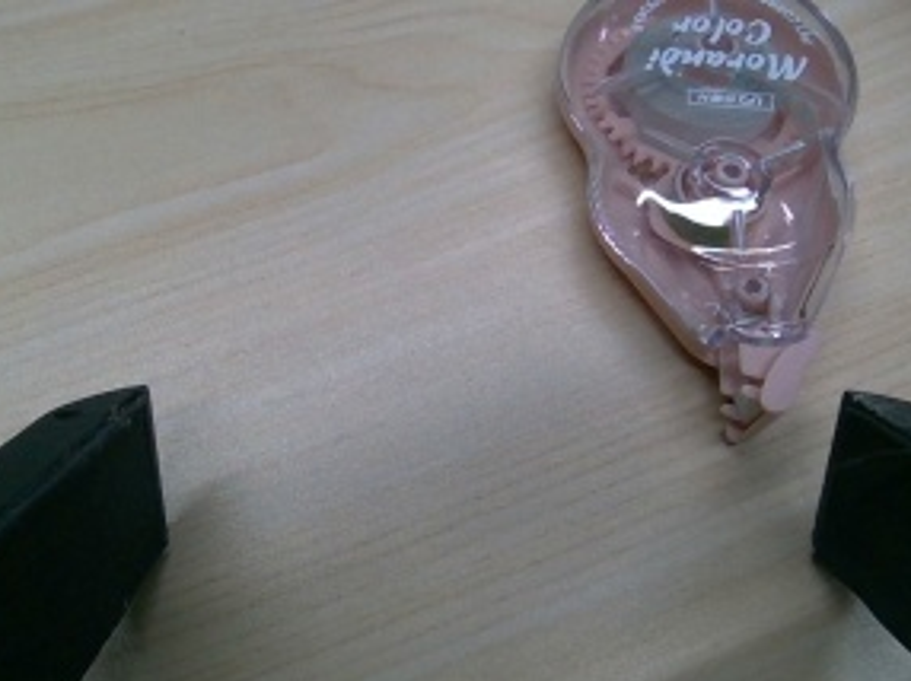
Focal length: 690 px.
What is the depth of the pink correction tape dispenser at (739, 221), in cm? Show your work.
Real size ≈ 4.2 cm
Endpoints: (594, 221), (848, 221)
Size in the image = 848 - 594 = 254 px
Depth = focal length × real size / size in the image = 690 × 4.2 / 254 = 11.4 cm
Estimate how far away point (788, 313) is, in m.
0.104
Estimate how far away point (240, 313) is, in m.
0.117
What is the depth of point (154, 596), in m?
0.097
